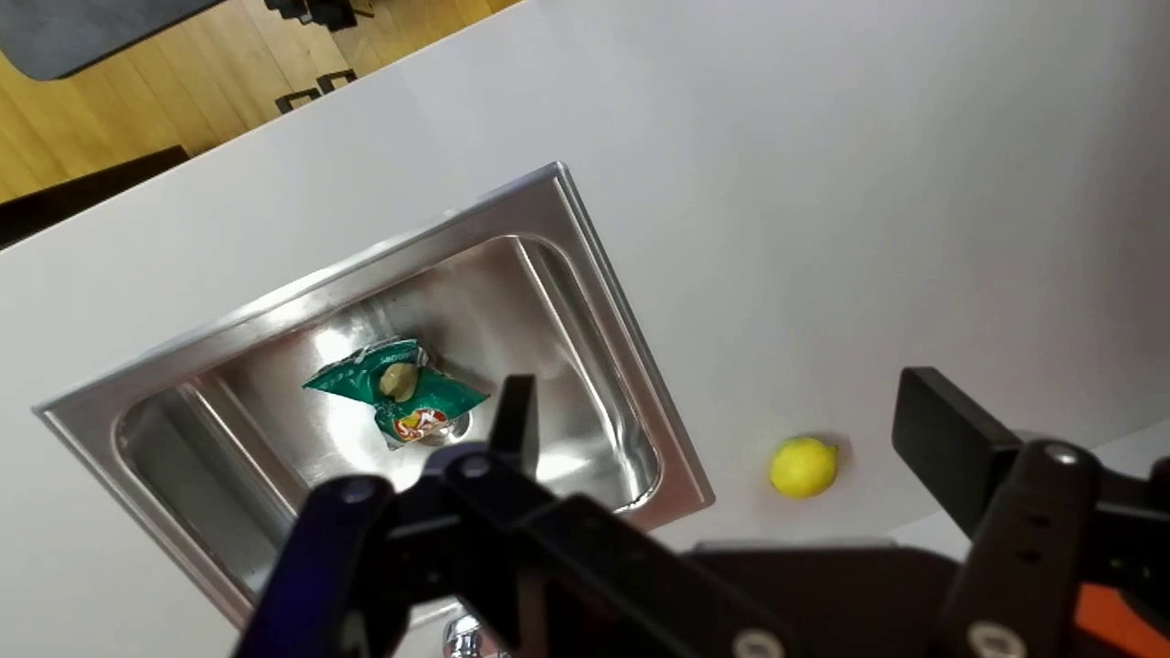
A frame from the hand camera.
If you subtract the horizontal image position of the yellow lemon-like ball from that of the crinkled green packet near 441,398, measured from the left edge, is the result positive?
no
Suppose each object is pasted where the other one was. Is the crinkled green packet near 441,398 now to the right or left of the yellow lemon-like ball?
right
